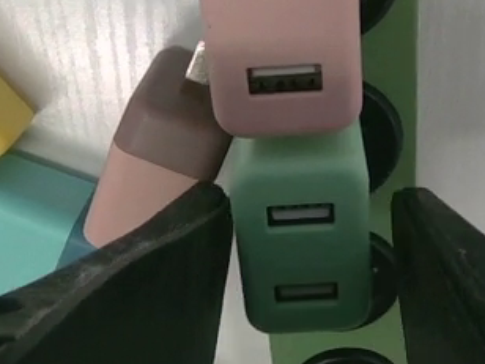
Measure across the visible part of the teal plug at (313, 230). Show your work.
True size ≈ 2.5 cm
Edges: (237, 240), (368, 224)
Size in the image = √((368 − 237)² + (240 − 224)²) = 132 px
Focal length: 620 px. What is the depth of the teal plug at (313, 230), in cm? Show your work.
Depth = focal length × true size ÷ size in the image = 620 × 2.5 ÷ 132 = 11.7 cm
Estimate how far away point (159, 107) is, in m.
0.14
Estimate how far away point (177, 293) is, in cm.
9.7
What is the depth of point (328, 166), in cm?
11.0
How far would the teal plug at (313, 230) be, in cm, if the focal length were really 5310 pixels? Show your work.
Depth = focal length × true size ÷ size in the image = 5310 × 2.5 ÷ 132 = 100.6 cm
